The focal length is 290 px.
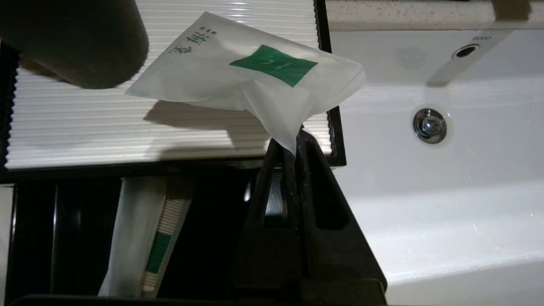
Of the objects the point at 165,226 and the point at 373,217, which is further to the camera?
the point at 373,217

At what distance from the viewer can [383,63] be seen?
0.382m

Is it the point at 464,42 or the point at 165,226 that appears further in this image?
the point at 464,42

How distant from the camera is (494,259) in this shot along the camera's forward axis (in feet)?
1.341

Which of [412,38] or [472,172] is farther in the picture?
[472,172]

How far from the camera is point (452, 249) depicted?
40.5 cm

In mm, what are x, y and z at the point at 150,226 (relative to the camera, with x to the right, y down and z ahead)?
(-87, 53, 205)

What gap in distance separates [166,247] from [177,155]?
0.257 ft

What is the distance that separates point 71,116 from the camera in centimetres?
17.4

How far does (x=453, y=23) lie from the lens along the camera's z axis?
12.81 inches

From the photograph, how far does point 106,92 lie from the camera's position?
0.591 feet

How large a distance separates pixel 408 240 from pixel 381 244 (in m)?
0.041

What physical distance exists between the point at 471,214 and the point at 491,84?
0.699 feet

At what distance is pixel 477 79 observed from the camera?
1.496 ft

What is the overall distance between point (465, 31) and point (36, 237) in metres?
0.456

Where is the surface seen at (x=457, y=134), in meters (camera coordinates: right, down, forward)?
(0.292, -0.030, 0.459)

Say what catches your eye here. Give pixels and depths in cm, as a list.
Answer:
- long thin sachet (154, 239): 20.9 cm
- green label (278, 65): 11.9 cm

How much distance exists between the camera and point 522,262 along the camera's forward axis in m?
0.412
